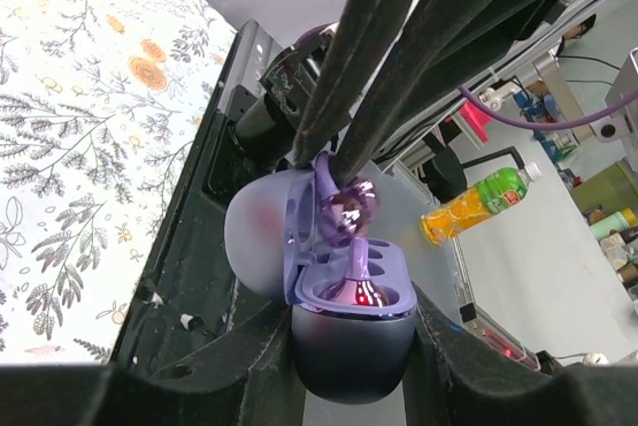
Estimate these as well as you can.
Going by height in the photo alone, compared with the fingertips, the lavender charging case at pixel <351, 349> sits lower.
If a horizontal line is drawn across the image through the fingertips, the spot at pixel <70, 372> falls below it.
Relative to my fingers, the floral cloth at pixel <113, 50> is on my left.
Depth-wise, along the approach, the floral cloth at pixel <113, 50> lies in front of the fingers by 0.304 m.
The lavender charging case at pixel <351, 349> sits 0.060 m from the gripper's fingertips.
